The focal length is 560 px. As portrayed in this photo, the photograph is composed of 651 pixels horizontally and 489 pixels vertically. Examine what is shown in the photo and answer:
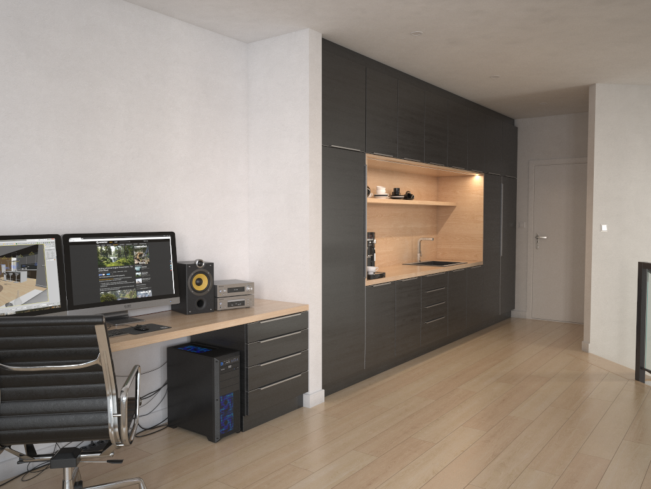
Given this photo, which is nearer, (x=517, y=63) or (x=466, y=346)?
(x=517, y=63)

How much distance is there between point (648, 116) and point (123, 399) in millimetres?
5644

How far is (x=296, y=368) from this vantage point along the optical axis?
3.96 meters

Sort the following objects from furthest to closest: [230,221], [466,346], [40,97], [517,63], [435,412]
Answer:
[466,346] > [517,63] > [230,221] > [435,412] > [40,97]

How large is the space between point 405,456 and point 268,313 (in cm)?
122

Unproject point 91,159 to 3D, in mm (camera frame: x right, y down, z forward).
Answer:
(-1377, -499, 3314)

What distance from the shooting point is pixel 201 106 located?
3.97 metres

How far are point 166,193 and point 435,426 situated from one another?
92.6 inches

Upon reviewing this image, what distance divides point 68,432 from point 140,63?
2.28 m

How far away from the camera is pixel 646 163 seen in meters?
5.72

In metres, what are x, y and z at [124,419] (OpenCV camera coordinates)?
(-0.83, 0.73, 2.33)

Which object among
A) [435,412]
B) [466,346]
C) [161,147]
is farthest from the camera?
[466,346]

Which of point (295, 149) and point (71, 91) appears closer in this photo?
point (71, 91)

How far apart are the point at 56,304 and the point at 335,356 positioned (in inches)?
81.8

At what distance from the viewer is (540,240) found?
7.52 m

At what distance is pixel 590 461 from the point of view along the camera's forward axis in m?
3.19

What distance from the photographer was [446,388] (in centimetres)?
453

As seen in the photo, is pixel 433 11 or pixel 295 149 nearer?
pixel 433 11

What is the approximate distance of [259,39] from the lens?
4.20 meters

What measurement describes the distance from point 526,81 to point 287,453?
4.20m

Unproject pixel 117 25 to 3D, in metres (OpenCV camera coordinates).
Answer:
(-1.26, -1.33, 3.43)

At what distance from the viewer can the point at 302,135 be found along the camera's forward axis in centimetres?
402

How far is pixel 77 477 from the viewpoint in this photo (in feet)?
9.16
